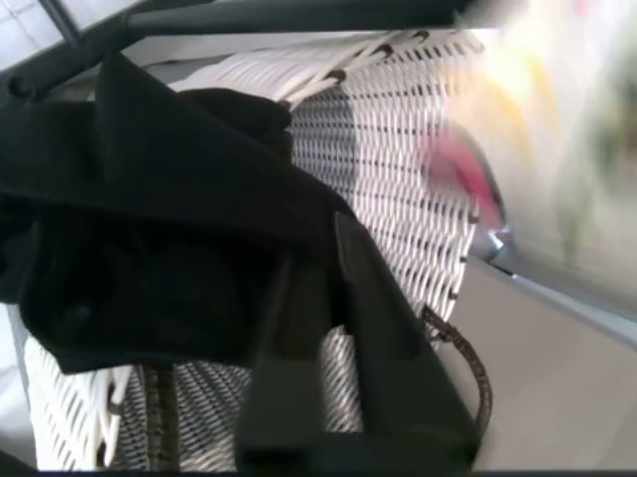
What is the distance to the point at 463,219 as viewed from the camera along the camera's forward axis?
1.308 feet

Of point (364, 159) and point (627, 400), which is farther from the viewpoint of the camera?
point (627, 400)

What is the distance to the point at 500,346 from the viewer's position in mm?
1032

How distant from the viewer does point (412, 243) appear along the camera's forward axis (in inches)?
17.34

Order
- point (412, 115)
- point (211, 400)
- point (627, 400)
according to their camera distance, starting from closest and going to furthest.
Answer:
point (412, 115)
point (211, 400)
point (627, 400)

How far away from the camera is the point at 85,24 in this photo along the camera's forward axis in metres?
0.49

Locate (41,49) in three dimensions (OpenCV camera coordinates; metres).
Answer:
(-0.323, -0.221, 0.475)

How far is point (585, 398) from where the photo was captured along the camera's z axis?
919 mm

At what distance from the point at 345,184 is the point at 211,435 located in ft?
1.05

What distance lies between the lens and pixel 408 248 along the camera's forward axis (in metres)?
0.44

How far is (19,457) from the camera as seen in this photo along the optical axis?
64.8 centimetres

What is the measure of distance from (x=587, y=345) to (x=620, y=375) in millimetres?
82

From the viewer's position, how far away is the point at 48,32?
0.47 meters

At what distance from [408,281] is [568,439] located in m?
0.70

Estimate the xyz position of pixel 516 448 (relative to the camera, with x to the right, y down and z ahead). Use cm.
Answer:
(40.2, 42.8, 89.2)

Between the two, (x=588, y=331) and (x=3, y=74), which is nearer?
(x=3, y=74)

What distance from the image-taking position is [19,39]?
45.9cm

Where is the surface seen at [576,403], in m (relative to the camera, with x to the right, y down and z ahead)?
(0.533, 0.343, 0.916)

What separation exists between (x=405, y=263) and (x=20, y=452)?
67.9 centimetres

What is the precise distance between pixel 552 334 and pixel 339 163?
799 millimetres

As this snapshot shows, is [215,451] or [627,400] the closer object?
[215,451]

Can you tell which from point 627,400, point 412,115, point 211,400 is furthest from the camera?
point 627,400

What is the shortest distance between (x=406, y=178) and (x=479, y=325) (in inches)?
29.92
